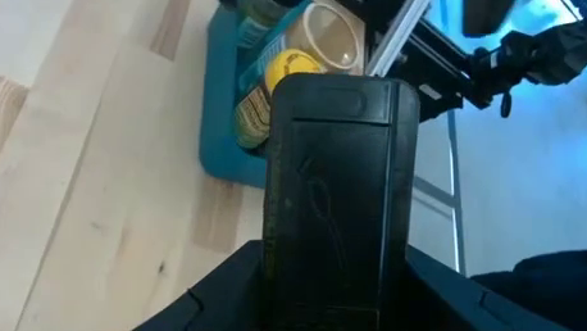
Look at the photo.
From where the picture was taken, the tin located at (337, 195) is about 8.4 cm away.
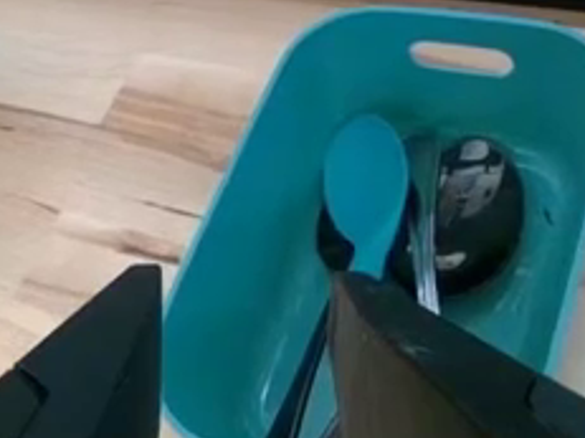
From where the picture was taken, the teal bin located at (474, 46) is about 27.6 cm away.
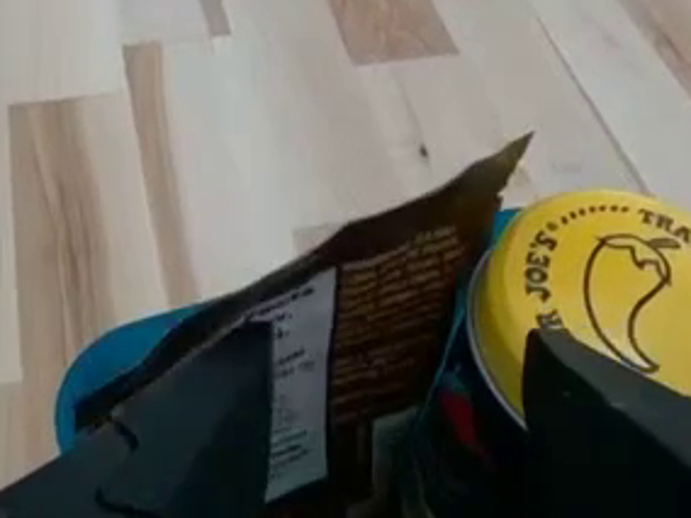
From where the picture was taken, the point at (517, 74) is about 32.0 cm away.
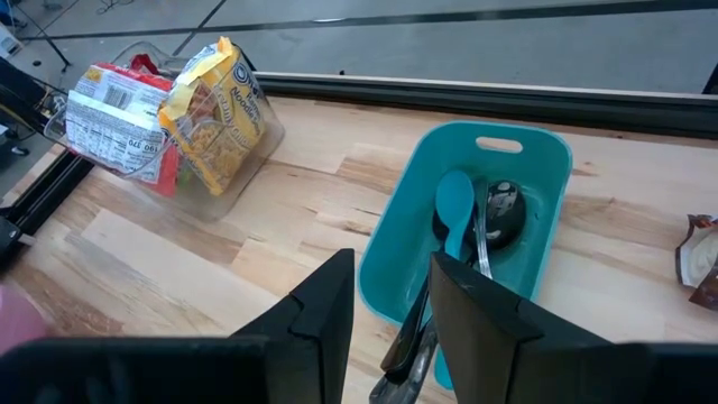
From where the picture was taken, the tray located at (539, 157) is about 25.8 cm away.
